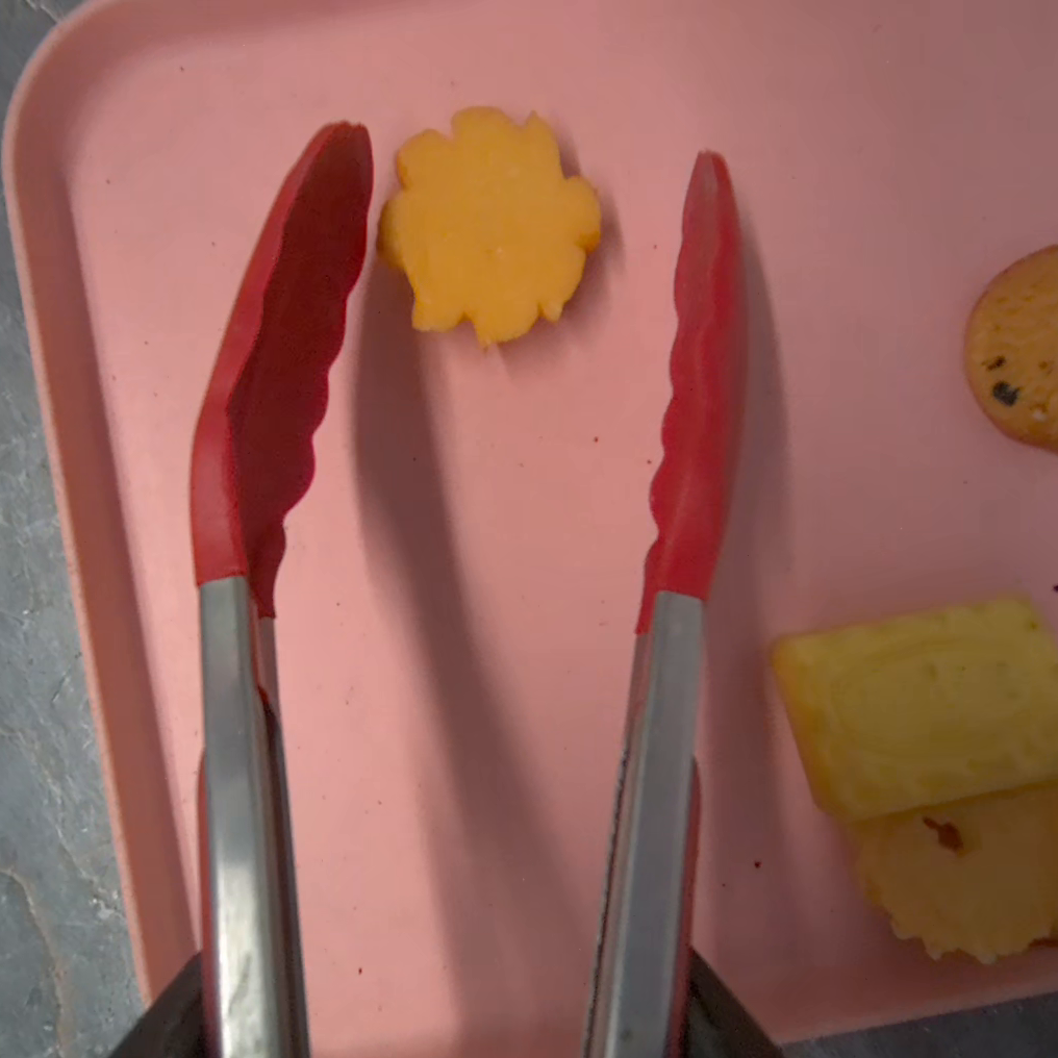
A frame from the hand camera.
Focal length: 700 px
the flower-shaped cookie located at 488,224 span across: 4cm
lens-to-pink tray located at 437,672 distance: 15cm
